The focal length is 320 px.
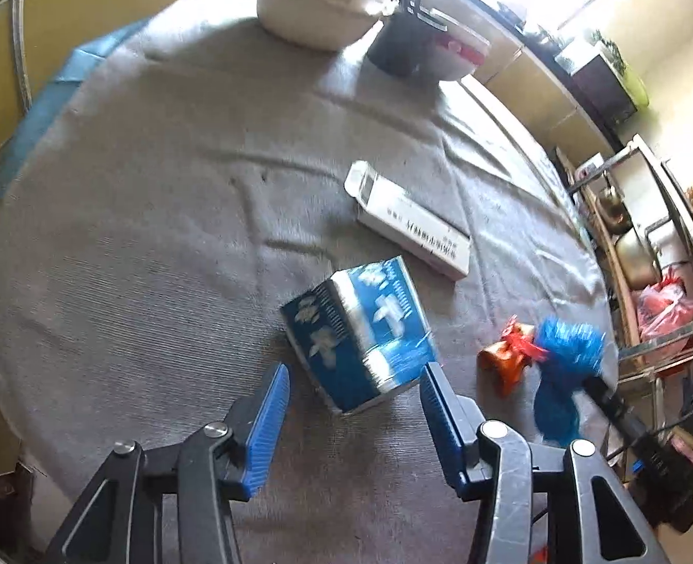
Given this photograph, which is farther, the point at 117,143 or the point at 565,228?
the point at 565,228

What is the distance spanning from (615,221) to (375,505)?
112.0 cm

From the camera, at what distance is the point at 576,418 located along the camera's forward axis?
18.6cm

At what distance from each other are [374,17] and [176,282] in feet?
1.183

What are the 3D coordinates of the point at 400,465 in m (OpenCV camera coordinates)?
(0.034, 0.117, 0.176)

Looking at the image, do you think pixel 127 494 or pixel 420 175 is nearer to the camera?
pixel 127 494

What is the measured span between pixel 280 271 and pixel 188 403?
94mm

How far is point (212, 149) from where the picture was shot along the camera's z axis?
20.0cm

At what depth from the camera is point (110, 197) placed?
0.152m

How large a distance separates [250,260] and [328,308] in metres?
0.062

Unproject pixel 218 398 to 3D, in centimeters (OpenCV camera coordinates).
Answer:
(-6.7, 6.0, 14.7)

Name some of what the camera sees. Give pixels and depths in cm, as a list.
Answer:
- blue-and-white carton (360, 332): 14.9 cm

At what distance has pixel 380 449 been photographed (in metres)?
0.175

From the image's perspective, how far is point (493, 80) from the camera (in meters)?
1.157

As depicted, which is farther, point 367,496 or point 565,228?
point 565,228

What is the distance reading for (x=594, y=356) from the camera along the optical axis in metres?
0.184

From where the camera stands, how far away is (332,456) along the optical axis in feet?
0.526

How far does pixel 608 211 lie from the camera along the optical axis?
775 millimetres
